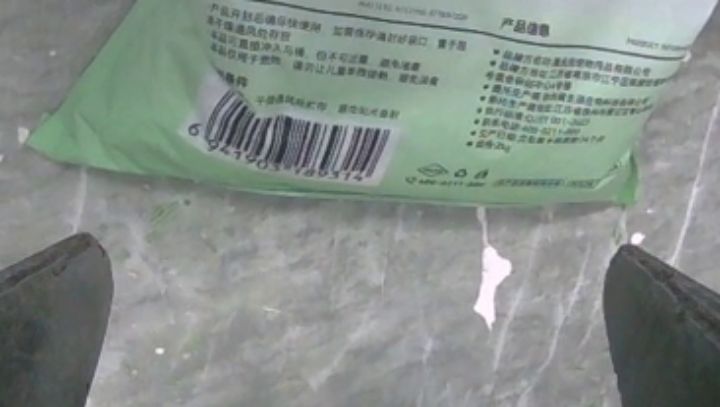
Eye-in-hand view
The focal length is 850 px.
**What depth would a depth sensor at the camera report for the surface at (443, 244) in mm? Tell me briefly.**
The depth is 389 millimeters.

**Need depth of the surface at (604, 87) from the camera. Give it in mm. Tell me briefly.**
It's 291 millimeters away.

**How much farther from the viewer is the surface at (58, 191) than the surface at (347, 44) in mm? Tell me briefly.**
By about 72 millimeters.

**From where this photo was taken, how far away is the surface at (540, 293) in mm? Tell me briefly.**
Depth: 408 millimeters.

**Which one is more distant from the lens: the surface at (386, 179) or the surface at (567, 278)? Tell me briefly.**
The surface at (567, 278) lies farther out.

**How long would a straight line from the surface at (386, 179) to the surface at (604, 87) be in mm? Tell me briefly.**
Best guess: 83 millimeters.

